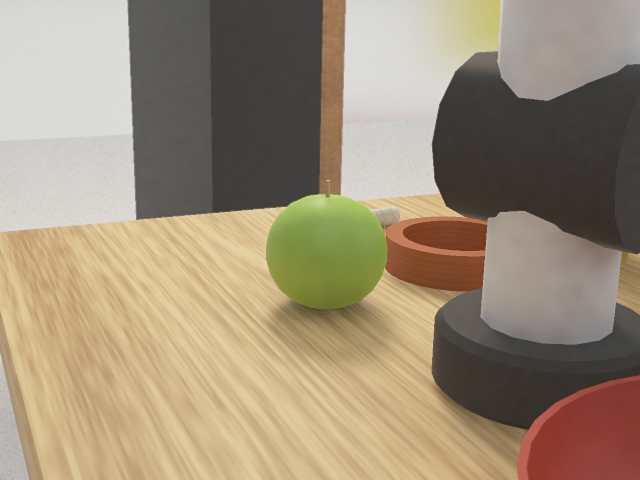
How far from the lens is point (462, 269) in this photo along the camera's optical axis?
1.888 ft

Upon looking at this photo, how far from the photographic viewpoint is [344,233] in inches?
20.08

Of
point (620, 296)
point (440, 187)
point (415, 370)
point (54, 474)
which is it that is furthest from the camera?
point (620, 296)

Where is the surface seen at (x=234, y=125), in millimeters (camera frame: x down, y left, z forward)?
(-189, 141, 1474)

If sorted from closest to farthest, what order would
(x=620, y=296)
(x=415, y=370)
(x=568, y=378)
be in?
(x=568, y=378)
(x=415, y=370)
(x=620, y=296)

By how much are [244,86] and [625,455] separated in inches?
47.49

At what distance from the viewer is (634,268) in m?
0.634

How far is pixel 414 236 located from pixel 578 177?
0.284 metres

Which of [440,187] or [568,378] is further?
[440,187]

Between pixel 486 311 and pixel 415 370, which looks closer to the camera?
pixel 486 311

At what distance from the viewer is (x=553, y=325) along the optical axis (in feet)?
1.332

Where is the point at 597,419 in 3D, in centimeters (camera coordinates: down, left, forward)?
(6.5, -10.1, 32.4)

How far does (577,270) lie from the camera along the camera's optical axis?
0.398 m

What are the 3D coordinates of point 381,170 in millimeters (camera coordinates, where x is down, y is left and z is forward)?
(-319, -282, 4109)

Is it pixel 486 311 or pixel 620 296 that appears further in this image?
pixel 620 296

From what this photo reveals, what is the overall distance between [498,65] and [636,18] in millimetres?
63

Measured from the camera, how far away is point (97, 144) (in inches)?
180.88

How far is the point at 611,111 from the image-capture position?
0.361 metres

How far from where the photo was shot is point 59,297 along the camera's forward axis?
0.555 meters

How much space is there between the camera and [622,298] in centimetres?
57.3

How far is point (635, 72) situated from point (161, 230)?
0.425 metres

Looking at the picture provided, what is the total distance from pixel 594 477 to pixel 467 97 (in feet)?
0.575
